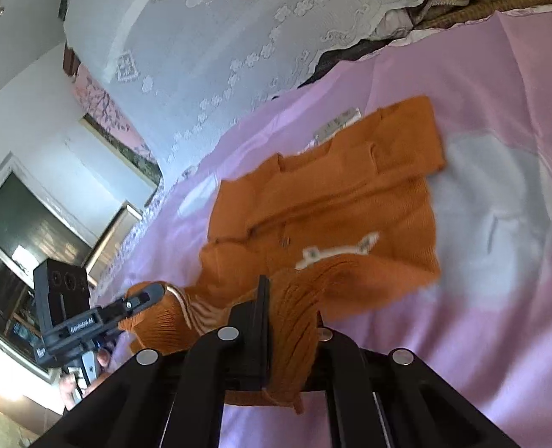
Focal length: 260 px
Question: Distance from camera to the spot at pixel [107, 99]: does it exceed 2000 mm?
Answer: no

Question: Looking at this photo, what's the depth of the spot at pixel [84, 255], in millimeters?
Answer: 1502

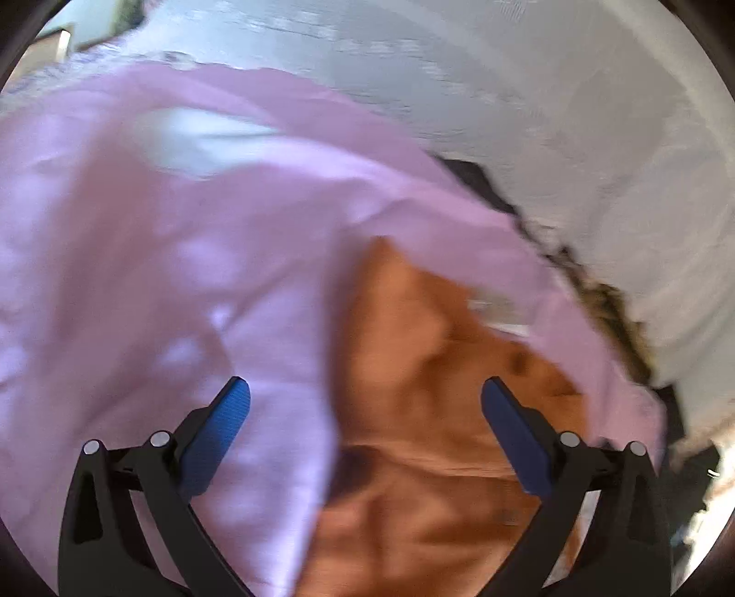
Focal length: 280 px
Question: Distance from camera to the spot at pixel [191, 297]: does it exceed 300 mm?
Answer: no

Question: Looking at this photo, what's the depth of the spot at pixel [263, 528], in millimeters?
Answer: 79

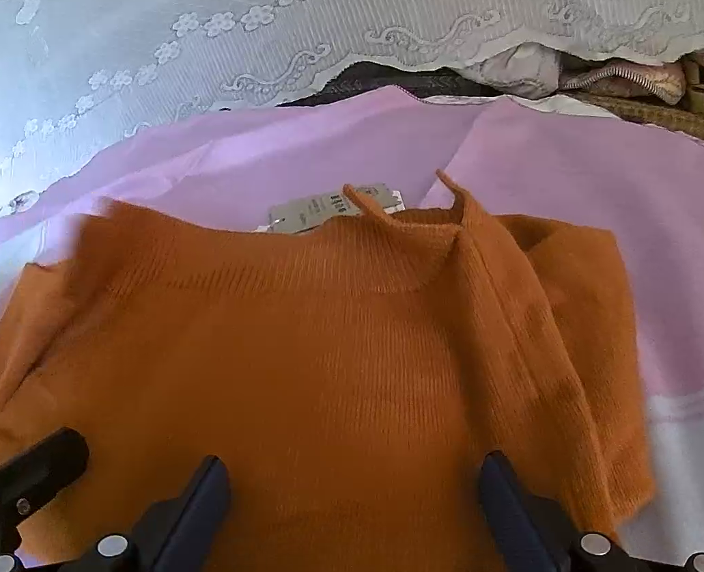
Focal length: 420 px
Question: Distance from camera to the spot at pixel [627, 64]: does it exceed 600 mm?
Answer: no

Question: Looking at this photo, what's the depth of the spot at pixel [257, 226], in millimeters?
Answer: 292

